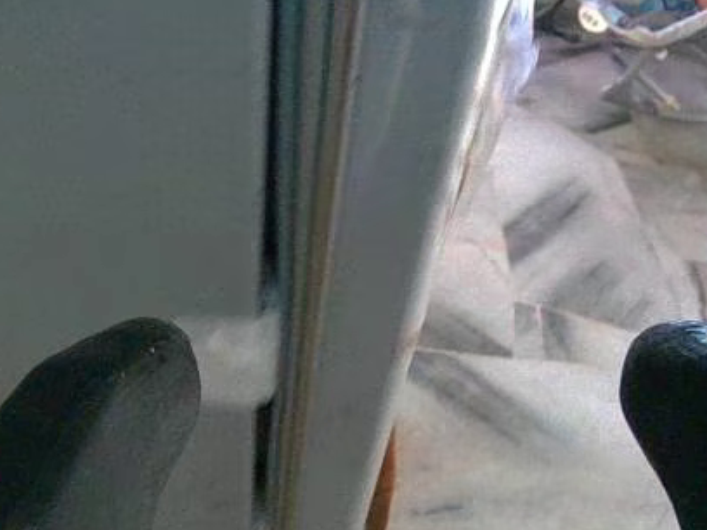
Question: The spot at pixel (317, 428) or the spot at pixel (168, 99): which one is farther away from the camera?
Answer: spot at pixel (317, 428)

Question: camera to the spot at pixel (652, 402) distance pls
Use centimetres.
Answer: 9.3

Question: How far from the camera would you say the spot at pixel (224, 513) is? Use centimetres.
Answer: 23.2

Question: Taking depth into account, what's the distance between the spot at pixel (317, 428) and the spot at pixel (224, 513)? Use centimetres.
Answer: 6.2

